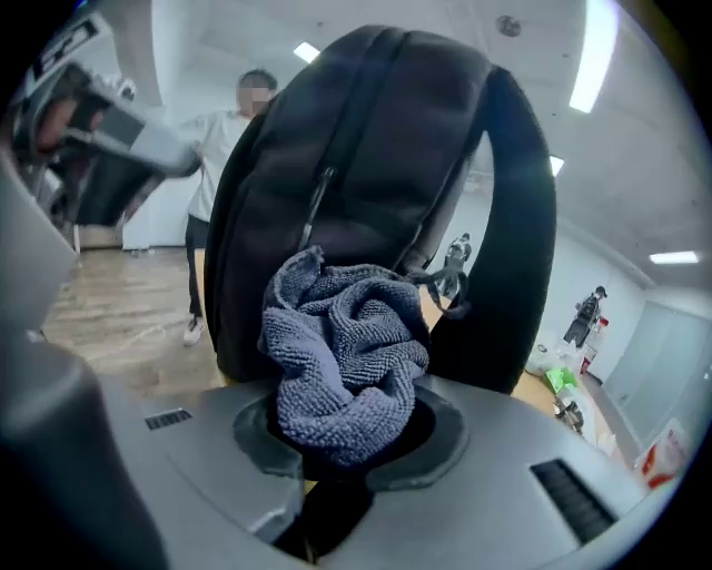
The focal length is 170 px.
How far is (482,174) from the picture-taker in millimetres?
2842

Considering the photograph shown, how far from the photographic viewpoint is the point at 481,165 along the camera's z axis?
2751 mm

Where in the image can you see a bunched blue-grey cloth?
(342, 351)
